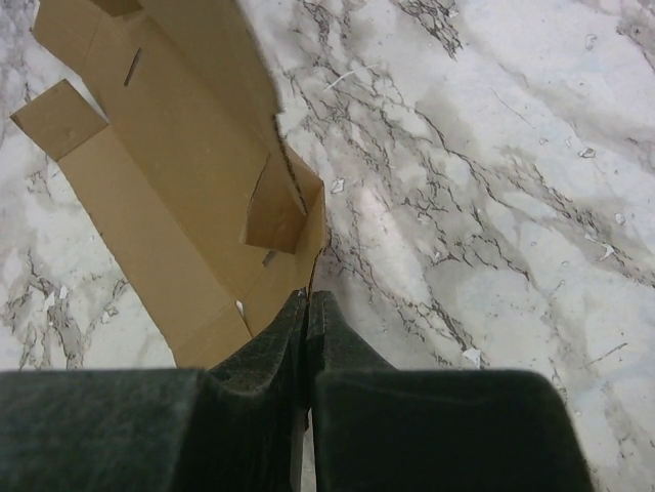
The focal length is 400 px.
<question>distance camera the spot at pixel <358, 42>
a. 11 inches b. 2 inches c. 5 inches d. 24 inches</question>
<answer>a</answer>
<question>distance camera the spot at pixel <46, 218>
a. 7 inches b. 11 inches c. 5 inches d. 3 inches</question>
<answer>b</answer>
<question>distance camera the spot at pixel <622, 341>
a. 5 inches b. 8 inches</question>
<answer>b</answer>
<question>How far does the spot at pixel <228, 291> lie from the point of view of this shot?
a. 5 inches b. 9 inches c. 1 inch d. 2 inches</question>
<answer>b</answer>
